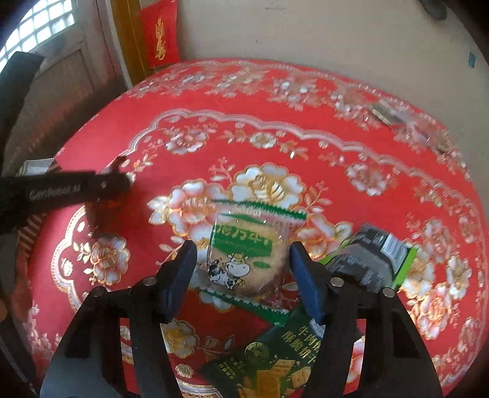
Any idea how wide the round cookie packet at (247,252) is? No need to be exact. 4 cm
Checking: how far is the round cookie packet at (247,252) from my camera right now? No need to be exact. 10 cm
